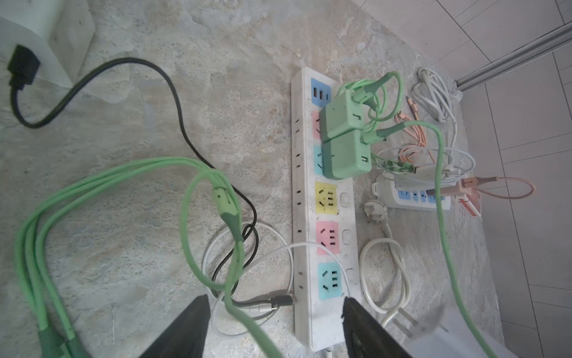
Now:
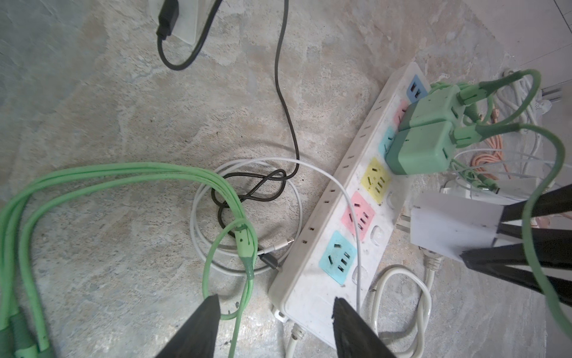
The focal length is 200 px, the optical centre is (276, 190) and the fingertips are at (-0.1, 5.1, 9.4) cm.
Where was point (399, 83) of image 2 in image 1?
[302, 97]
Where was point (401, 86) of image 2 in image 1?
[306, 101]
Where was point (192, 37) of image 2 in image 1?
[68, 82]
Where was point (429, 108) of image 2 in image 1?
[337, 120]
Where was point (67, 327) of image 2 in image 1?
out of view
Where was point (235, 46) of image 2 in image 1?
[125, 82]
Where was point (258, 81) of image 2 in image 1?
[157, 113]
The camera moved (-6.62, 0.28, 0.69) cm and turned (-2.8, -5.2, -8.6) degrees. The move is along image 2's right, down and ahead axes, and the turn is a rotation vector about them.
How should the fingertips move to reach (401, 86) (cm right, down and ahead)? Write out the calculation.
In image 1: (306, 101)
Lens distortion: small
With the camera's turn undone = (306, 101) rotated by (2.8, 5.2, 8.6) degrees = (340, 94)
Shift in x = 340 - 401 = -61 px
Pixels from centre = 340 - 276 = 64 px
Depth = (focal length * move right - pixels from centre * move ahead) / shift = (200 * (-6.62) - 64 * 0.69) / (-61) = (-1324 - 44.16) / (-61) = -1368.16 / (-61) = 22.4 cm
Right of the camera: about 14.1 cm
Down from the camera: about -10.8 cm
Offset = (right, down, depth) - fingertips = (14.1, -10.8, 22.4) - (-0.1, 5.1, 9.4) = (14.2, -15.9, 13.0) cm
Between the fingers? no
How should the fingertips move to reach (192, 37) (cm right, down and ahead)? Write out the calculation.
In image 1: (68, 82)
Lens distortion: small
With the camera's turn undone = (68, 82) rotated by (2.8, 5.2, 8.6) degrees = (115, 51)
Shift in x = 115 - 192 = -77 px
Pixels from centre = 115 - 276 = -161 px
Depth = (focal length * move right - pixels from centre * move ahead) / shift = (200 * (-6.62) - (-161) * 0.69) / (-77) = (-1324 - (-111.09)) / (-77) = -1212.91 / (-77) = 15.8 cm
Right of the camera: about -6.6 cm
Down from the camera: about -11.4 cm
Offset = (right, down, depth) - fingertips = (-6.6, -11.4, 15.8) - (-0.1, 5.1, 9.4) = (-6.5, -16.5, 6.4) cm
Between the fingers? no
